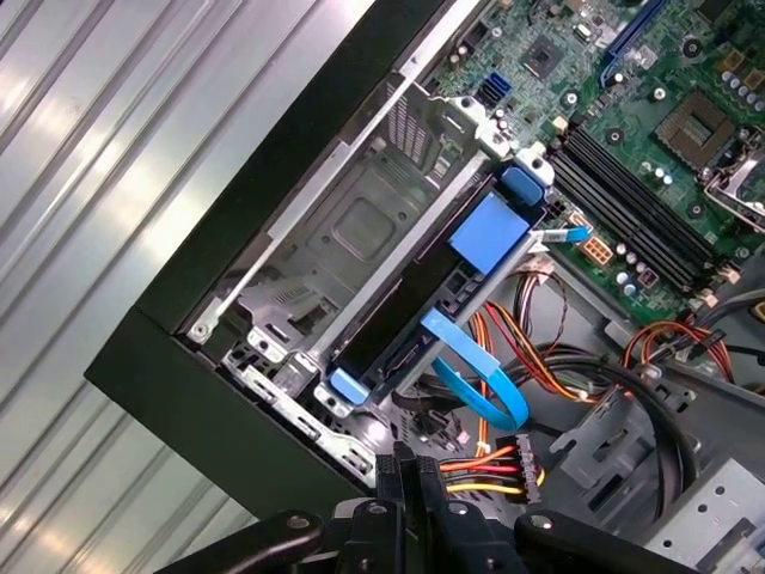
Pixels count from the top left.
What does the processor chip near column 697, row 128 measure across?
I'd estimate 0.041 meters.

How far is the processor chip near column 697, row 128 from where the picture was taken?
The depth is 0.314 meters.

